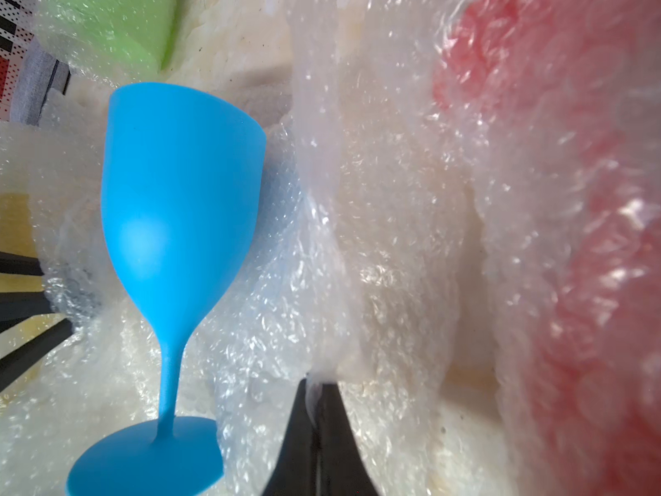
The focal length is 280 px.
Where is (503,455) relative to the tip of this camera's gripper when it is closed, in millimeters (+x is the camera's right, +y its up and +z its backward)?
(78, -33, -28)

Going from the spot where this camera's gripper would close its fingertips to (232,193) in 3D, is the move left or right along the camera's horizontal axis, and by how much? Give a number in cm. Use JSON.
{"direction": "left", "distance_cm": 4.2}

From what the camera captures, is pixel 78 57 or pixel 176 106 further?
pixel 78 57

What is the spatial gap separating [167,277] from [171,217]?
0.03m

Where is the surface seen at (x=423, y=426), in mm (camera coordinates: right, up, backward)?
(45, -81, -139)

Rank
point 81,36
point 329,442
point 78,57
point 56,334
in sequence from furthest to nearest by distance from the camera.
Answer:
point 78,57 → point 81,36 → point 56,334 → point 329,442

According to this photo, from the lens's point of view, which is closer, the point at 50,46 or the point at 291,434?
the point at 291,434

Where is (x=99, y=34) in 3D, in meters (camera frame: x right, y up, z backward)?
(-0.190, 0.162, -0.213)

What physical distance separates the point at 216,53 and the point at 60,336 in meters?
0.24

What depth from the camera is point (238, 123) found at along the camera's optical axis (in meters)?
0.13

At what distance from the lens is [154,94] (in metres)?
0.12

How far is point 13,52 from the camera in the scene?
0.47 metres

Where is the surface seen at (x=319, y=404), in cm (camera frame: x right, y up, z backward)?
(-0.3, -4.2, -8.0)

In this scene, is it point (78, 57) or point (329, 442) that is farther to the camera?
point (78, 57)

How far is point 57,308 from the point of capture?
17.3 cm

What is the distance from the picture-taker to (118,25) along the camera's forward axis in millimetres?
219

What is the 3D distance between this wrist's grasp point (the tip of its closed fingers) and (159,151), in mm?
116

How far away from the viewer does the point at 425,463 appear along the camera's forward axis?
13.7 cm

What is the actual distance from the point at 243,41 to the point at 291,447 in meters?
0.26

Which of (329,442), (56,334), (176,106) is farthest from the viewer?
(56,334)

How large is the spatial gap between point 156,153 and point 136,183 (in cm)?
1.6

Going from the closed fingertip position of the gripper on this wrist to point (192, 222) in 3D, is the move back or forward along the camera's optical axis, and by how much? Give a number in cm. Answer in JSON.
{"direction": "forward", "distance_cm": 2.9}

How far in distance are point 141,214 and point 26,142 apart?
0.741 feet

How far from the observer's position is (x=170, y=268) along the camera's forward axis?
12.7 centimetres

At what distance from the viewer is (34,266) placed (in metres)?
0.18

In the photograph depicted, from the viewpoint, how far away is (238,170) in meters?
0.13
